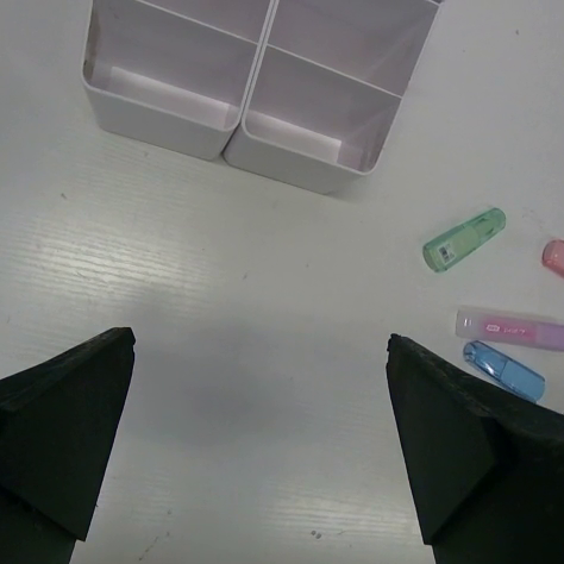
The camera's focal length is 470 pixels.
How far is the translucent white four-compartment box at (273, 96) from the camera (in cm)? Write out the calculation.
Real span ≈ 19.0 cm
Edge pixels: (89, 96), (401, 96)
Span in the image = 401 - 89 = 312 px
Distance = focal length * real span / span in the image = 470 * 19.0 / 312 = 28.6 cm
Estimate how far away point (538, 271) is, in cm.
42.9
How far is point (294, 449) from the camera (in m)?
0.365
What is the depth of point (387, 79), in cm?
31.0
